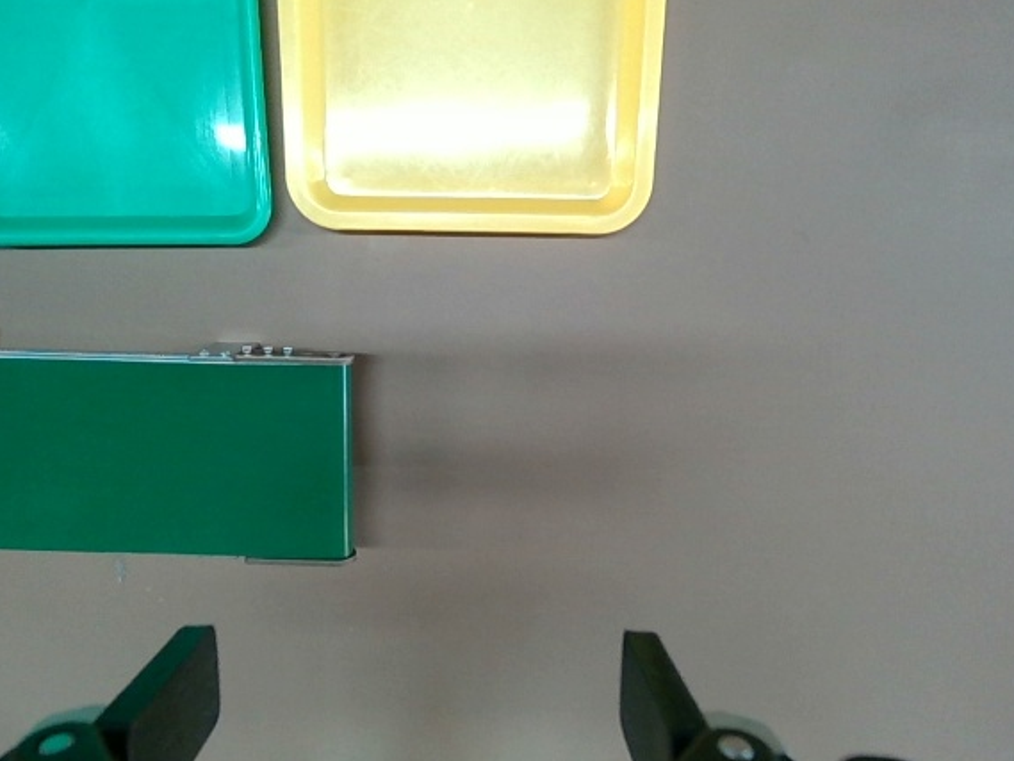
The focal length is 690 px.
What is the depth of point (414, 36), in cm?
49.7
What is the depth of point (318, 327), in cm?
54.8
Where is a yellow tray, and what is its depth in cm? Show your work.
Location: (464, 98)
Endpoints: (284, 99), (658, 99)
Size in pixels = 658 - 284 = 374 px
True size ≈ 26.7 cm
Depth = focal length * true size / size in pixels = 690 * 26.7 / 374 = 49.3 cm
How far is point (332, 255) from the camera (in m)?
0.53
